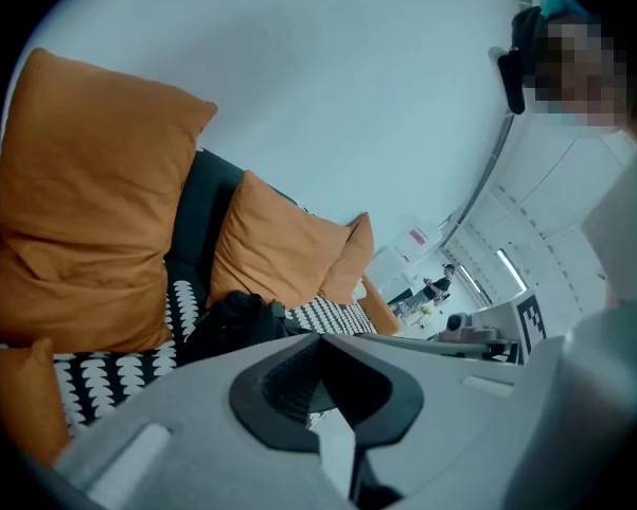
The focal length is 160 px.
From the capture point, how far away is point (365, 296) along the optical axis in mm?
1153

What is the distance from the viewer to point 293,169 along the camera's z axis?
0.479m

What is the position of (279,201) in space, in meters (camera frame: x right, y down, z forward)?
(-0.095, -0.129, 0.372)

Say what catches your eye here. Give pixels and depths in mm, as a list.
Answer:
- backpack (230, 320): 251 mm

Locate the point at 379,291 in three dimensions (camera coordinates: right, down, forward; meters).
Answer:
(0.656, 0.385, 1.624)

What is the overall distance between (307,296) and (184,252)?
45.8 cm

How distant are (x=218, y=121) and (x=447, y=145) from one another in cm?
126.5

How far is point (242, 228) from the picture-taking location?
340 mm

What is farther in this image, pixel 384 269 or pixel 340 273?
pixel 384 269

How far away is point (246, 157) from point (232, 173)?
0.061m

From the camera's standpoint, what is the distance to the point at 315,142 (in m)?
0.442

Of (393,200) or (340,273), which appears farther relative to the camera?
(393,200)

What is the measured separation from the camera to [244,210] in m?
0.325

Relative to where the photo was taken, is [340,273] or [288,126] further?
[340,273]

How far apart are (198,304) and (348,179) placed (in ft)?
2.259

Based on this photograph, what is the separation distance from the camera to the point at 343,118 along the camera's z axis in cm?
41.2

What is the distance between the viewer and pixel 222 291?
1.219 ft

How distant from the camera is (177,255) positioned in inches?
14.01
